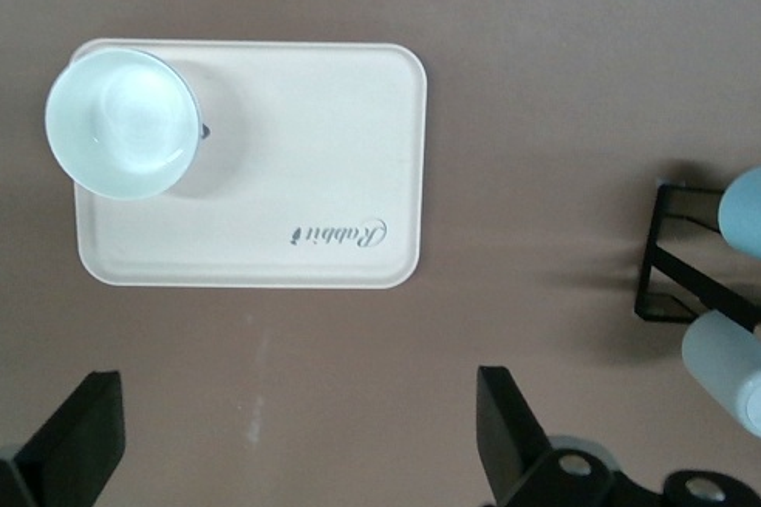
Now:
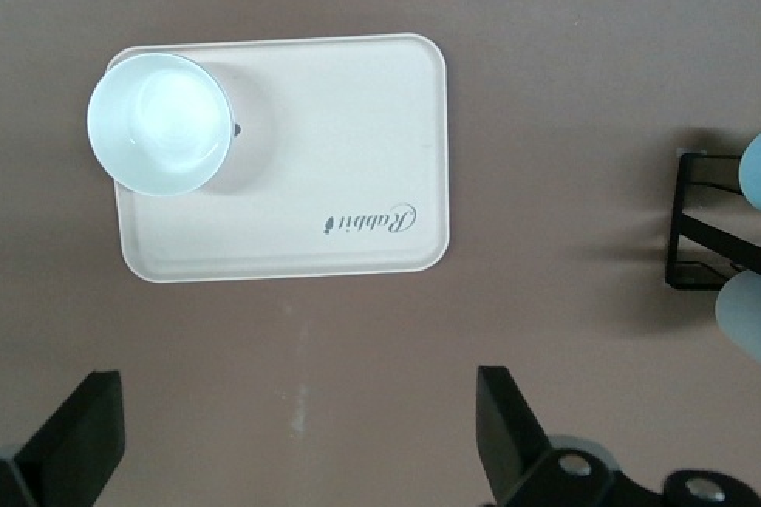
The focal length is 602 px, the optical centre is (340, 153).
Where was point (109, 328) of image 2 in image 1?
[61, 328]
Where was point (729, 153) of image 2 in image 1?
[708, 188]
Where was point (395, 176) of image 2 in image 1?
[367, 190]
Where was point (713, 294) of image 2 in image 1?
[681, 329]
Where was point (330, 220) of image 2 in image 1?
[297, 230]
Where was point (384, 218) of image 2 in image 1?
[353, 232]
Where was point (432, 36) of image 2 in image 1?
[414, 48]
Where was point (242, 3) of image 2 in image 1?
[218, 0]
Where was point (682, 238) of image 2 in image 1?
[654, 270]
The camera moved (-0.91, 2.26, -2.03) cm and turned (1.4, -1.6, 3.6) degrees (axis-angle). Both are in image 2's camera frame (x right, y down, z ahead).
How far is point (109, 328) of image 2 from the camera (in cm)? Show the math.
Same point in image 1: (61, 328)
Lens distortion: small
Corrected for the turn = (61, 328) rotated by (-1.4, 1.6, -3.6) degrees = (91, 358)
Disparity in y = 358 - 328 = 30 px
Pixels from centre = 358 - 153 = 205 px
Depth = (focal length * move down - pixels from centre * move ahead) / disparity = (602 * 2.26 - 205 * (-2.03)) / 30 = (1360.52 - (-416.15)) / 30 = 1776.67 / 30 = 59.2 cm
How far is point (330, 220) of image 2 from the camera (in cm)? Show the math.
Same point in image 1: (297, 230)
Lens distortion: small
Corrected for the turn = (297, 230) rotated by (-1.4, 1.6, -3.6) degrees = (319, 247)
Disparity in y = 247 - 220 = 27 px
Pixels from centre = 247 - 153 = 94 px
Depth = (focal length * move down - pixels from centre * move ahead) / disparity = (602 * 2.26 - 94 * (-2.03)) / 27 = (1360.52 - (-190.82)) / 27 = 1551.34 / 27 = 57.5 cm
